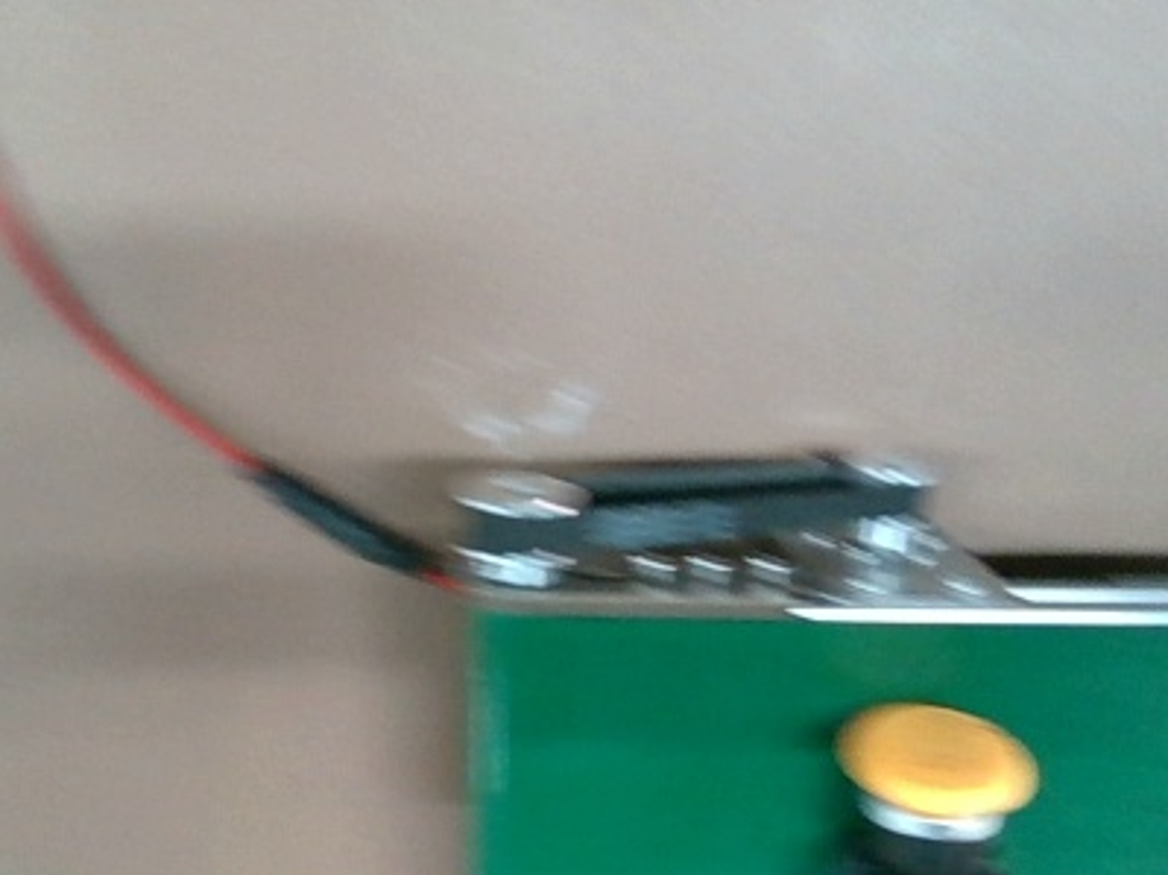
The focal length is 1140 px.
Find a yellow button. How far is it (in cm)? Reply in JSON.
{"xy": [938, 762], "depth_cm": 27.5}
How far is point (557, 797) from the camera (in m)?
0.30
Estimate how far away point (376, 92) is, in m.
0.30
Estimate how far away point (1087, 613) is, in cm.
27.7
